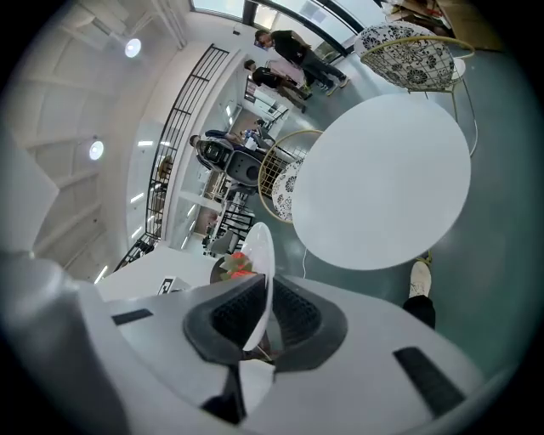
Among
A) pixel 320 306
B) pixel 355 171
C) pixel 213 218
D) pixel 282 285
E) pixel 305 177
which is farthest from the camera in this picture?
pixel 213 218

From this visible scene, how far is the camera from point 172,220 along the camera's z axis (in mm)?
4359

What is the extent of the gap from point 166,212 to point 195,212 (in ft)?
4.010

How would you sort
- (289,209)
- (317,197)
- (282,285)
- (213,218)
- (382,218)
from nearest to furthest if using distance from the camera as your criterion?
(282,285), (382,218), (317,197), (289,209), (213,218)

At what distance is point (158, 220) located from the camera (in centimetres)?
453.7

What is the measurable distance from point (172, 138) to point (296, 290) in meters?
5.590

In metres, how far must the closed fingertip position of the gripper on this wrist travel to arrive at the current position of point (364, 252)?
0.190

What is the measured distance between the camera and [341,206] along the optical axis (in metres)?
0.275

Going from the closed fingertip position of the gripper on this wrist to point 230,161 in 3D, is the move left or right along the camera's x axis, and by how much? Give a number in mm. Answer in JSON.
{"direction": "left", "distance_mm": 454}

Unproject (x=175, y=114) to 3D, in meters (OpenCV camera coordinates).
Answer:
(-3.228, -3.410, 3.042)

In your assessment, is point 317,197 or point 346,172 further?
point 317,197

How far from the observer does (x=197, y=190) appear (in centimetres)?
463.8

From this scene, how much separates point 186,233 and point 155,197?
2064 millimetres

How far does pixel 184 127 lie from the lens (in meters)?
3.399

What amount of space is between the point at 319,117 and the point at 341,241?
261.5 cm

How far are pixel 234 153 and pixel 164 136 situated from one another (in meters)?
4.433

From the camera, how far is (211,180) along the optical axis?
468.1 centimetres

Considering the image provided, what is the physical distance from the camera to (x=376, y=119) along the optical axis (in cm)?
23.2

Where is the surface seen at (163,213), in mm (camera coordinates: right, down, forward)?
(-4241, -72, 4193)

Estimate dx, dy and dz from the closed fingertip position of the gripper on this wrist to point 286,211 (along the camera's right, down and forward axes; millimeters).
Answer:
(91, -73, 633)

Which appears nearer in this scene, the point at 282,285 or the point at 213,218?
the point at 282,285

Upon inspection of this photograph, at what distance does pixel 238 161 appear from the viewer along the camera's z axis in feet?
4.500

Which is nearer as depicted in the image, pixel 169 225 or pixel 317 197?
pixel 317 197

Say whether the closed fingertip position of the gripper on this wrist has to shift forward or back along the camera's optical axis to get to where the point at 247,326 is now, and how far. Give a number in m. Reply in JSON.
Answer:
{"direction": "back", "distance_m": 0.024}

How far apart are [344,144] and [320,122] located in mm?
2149

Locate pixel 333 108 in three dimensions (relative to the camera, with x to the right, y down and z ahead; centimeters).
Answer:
(102.7, -177.7, 164.2)

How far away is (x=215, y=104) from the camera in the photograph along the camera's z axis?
3.290 meters
